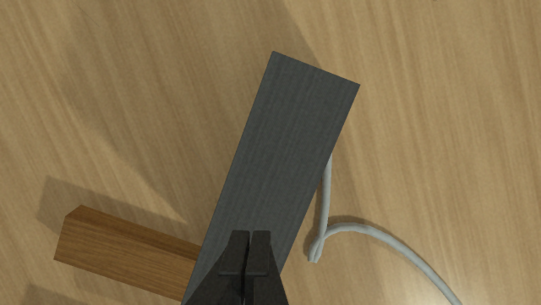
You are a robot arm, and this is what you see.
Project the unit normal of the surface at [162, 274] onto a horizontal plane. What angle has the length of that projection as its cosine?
90 deg
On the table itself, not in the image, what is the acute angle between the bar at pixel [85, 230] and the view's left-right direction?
21 deg
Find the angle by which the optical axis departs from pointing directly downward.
13 deg
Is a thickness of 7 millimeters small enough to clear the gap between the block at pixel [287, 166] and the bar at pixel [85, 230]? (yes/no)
no
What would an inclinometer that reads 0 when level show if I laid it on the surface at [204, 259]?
0 deg
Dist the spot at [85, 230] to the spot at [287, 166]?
158 millimeters
